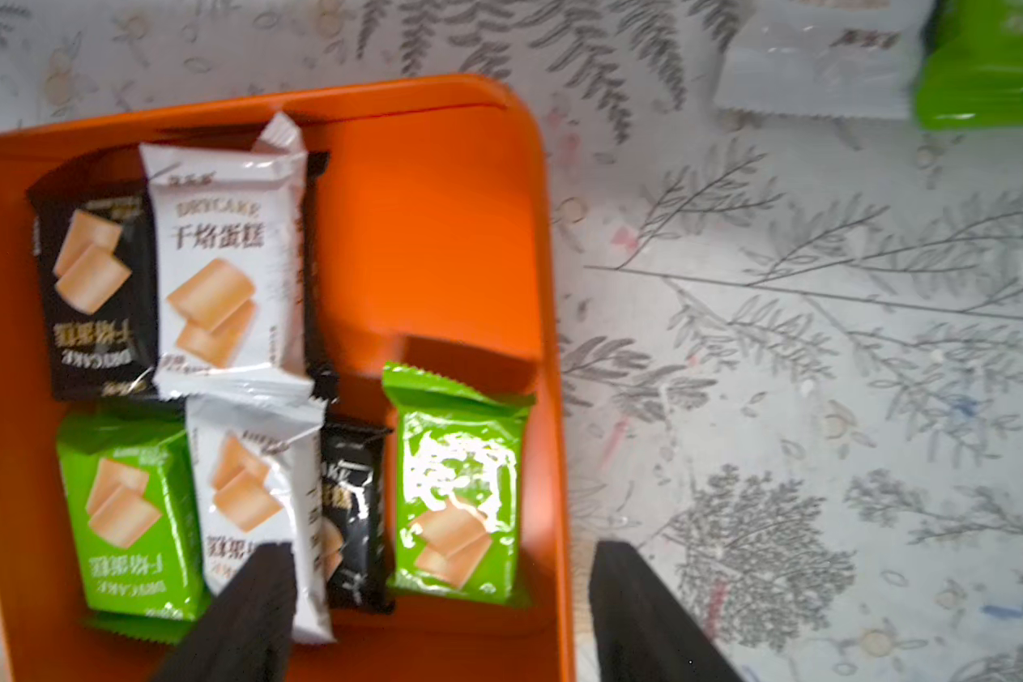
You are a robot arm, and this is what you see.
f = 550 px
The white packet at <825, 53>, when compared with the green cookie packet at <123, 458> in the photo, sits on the right.
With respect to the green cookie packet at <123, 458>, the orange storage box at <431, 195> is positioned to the right in the frame.
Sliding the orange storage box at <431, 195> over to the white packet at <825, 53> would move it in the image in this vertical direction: up.
